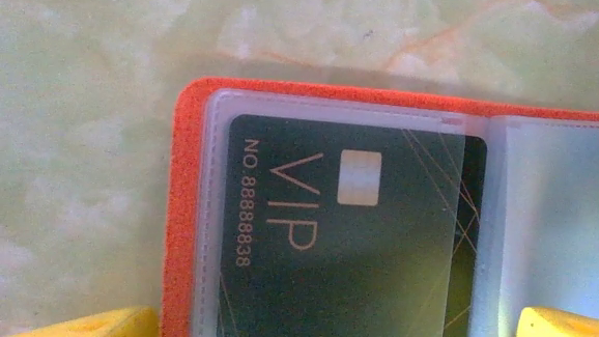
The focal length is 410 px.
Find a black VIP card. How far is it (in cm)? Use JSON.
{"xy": [348, 219], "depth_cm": 9.3}
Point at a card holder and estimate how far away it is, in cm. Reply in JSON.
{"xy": [567, 243], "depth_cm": 10.3}
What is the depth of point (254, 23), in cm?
9.4
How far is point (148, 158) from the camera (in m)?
0.093
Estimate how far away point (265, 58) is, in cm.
9.5
